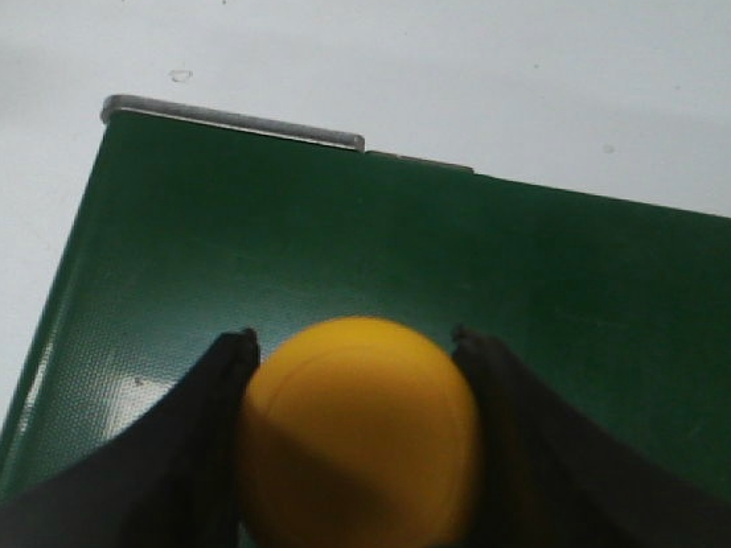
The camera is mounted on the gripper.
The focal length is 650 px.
<question>Distance of the spot at x=291, y=328 relative to the spot at x=703, y=127? Answer in centimeters. Just the number.</question>
<answer>20.0</answer>
<question>checking depth order, the spot at x=291, y=328 or the spot at x=35, y=98 nearer the camera?</question>
<answer>spot at x=291, y=328</answer>
<question>What is the distance between the camera and the spot at x=477, y=60? Answer in centimeters. Just the number.</question>
<answer>27.5</answer>
<question>Distance of the spot at x=483, y=482 relative to the spot at x=83, y=292? Answer in centimeters. Just the number.</question>
<answer>12.1</answer>
<question>Please report the distance between the lens and the spot at x=483, y=482. Answer in centimeters. Just the number.</question>
<answer>10.5</answer>
<question>Is the gap between the camera and the spot at x=83, y=292 smaller than 8.4 centimetres? Reply YES or NO.</question>
<answer>NO</answer>
<question>How far does the spot at x=703, y=127 lie from the point of view of this shot? Answer in centimeters. Just the number.</question>
<answer>26.9</answer>
<question>What's the range from the camera to the spot at x=38, y=103? Answer in centimeters. Just the number.</question>
<answer>26.6</answer>
